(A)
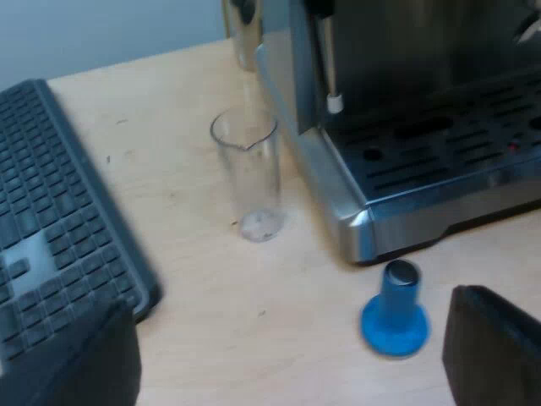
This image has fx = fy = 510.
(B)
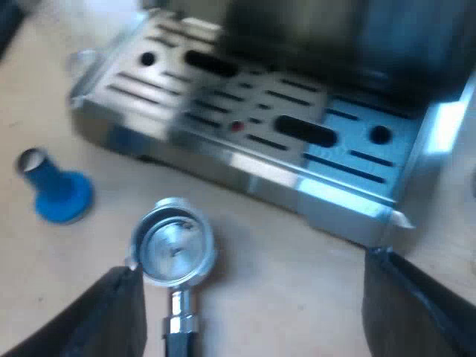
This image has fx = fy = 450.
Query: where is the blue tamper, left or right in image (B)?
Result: Left.
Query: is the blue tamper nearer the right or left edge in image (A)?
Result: Right.
